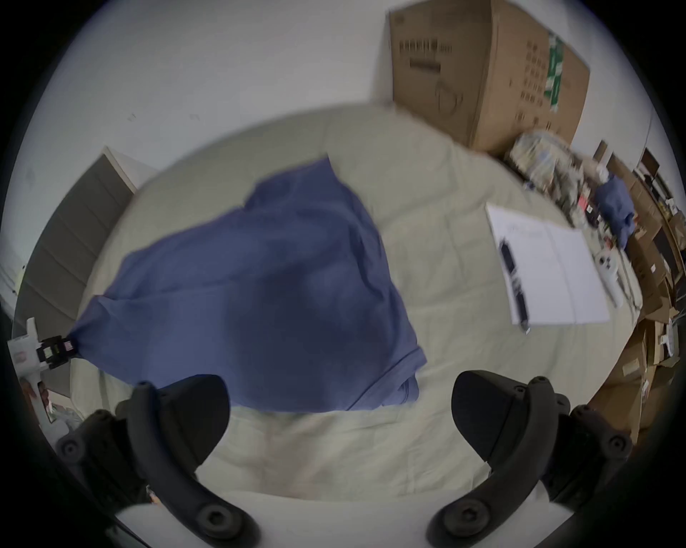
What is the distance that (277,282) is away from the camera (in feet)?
0.806

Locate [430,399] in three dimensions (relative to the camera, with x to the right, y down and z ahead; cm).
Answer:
(8.7, 12.5, 16.5)

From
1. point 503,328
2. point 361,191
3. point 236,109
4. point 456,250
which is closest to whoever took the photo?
point 503,328

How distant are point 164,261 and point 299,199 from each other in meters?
0.302

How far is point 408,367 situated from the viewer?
172 millimetres

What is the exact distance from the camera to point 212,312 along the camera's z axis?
239 mm

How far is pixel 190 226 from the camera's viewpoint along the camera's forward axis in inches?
13.66

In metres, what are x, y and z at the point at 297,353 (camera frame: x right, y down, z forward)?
(-0.048, 0.083, 0.199)

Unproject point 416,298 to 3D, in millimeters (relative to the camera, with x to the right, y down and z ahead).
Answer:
(84, 27, 222)

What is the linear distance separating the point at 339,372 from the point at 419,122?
72.7 cm

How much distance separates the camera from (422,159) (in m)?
0.375

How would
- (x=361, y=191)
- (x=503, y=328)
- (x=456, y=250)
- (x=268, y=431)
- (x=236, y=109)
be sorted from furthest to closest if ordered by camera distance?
(x=236, y=109)
(x=361, y=191)
(x=456, y=250)
(x=503, y=328)
(x=268, y=431)

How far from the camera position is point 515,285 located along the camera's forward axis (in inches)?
8.34

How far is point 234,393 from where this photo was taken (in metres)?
0.182

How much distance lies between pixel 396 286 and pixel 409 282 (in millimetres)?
17

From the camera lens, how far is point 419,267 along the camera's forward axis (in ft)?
0.792

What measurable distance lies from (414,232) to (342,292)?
0.443 ft

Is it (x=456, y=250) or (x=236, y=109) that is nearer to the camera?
(x=456, y=250)

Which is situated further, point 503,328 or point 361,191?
point 361,191

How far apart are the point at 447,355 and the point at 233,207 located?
1.394 ft

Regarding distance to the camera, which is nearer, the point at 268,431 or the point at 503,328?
the point at 268,431

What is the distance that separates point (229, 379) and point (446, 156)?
1.874 ft

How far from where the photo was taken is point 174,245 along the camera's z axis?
0.322 meters
